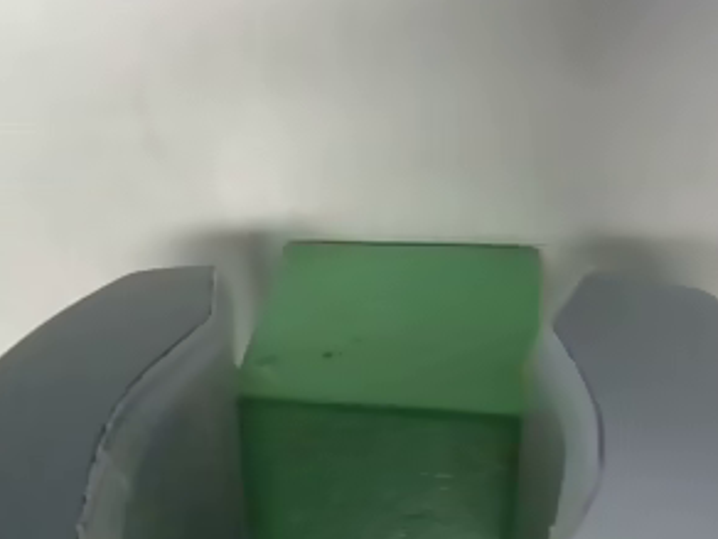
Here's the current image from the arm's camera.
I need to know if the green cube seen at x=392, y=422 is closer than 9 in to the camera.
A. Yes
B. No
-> A
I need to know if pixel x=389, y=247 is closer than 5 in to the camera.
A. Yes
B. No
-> B
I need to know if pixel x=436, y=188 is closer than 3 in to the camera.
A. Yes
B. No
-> B
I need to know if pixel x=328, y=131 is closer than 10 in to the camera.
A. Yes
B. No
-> A
